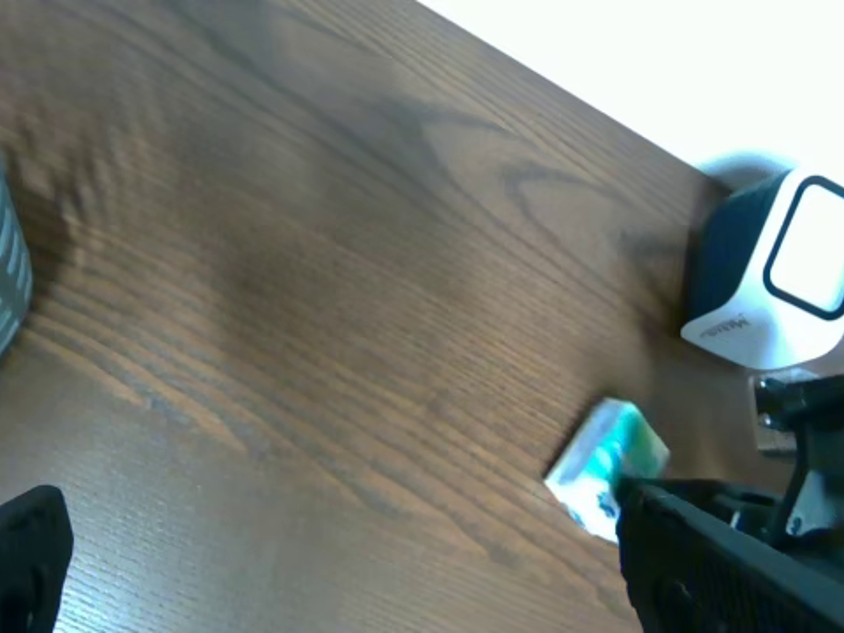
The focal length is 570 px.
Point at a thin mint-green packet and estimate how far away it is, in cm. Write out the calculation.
Pixel: (614, 449)
Opposite edges: (575, 518), (643, 416)
Apparent span = √((643 − 575)² + (518 − 416)²) = 123 px
True span ≈ 8.0 cm
Depth = focal length × true span ÷ apparent span = 570 × 8.0 ÷ 123 = 37.1 cm
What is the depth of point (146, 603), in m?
0.294
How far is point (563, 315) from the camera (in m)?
0.402
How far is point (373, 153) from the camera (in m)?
0.392
